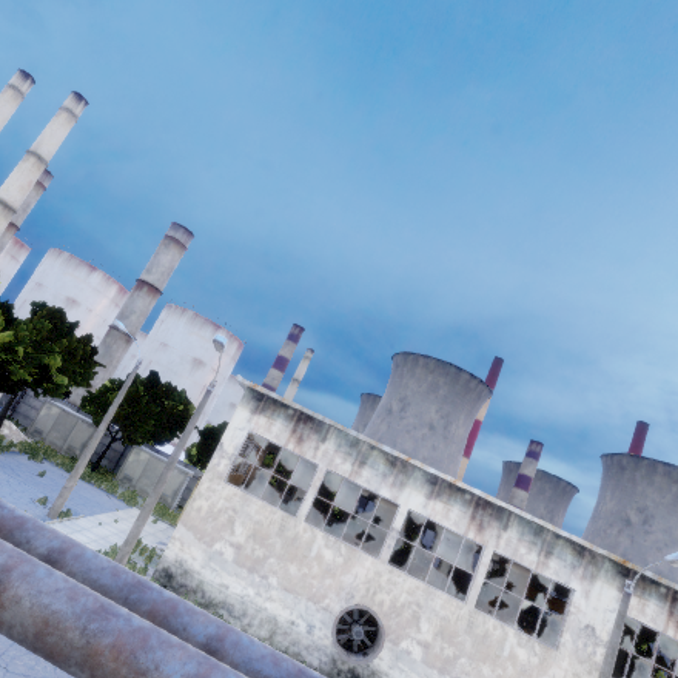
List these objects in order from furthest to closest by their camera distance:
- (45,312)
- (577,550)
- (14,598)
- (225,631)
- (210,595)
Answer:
1. (45,312)
2. (577,550)
3. (210,595)
4. (225,631)
5. (14,598)

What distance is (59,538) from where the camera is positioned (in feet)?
16.4

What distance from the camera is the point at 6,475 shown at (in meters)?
26.2

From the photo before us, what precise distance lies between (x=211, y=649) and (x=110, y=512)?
2958 cm

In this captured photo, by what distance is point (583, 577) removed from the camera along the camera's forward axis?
23.0 m

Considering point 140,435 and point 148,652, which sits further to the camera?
point 140,435

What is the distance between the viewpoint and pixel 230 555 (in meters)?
21.7

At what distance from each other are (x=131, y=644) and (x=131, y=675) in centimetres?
21

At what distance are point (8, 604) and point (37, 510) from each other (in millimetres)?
23920

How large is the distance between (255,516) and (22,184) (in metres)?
45.3

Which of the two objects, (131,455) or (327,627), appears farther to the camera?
(131,455)

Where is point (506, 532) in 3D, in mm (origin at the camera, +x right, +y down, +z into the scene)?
(7365, 8789, 23189)

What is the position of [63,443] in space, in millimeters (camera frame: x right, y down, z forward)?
(-23806, 9079, 40124)

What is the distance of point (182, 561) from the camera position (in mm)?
21422

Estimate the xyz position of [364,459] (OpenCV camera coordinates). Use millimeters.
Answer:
(1047, 5746, 23410)

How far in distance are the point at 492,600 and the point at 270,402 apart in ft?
76.9

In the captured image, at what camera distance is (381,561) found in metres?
22.3

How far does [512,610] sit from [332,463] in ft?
84.8

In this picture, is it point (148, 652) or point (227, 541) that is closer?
point (148, 652)

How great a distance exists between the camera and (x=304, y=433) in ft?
77.0

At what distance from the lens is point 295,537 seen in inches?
873

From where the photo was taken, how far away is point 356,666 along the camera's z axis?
2107 centimetres

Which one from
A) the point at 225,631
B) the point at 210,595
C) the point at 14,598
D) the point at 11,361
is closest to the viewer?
the point at 14,598
